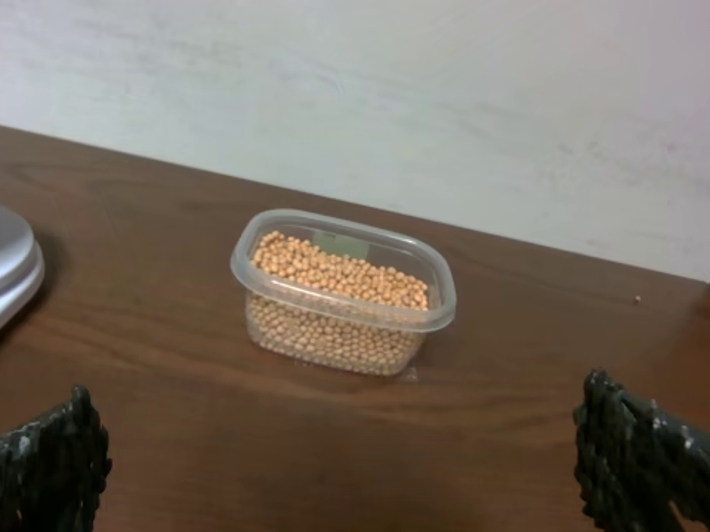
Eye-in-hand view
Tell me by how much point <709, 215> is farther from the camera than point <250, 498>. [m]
around 0.381m
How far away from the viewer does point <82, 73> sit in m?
around 0.544m
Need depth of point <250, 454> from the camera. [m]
around 0.279m
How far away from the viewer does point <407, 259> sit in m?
around 0.403m
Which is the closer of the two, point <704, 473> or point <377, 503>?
point <704, 473>
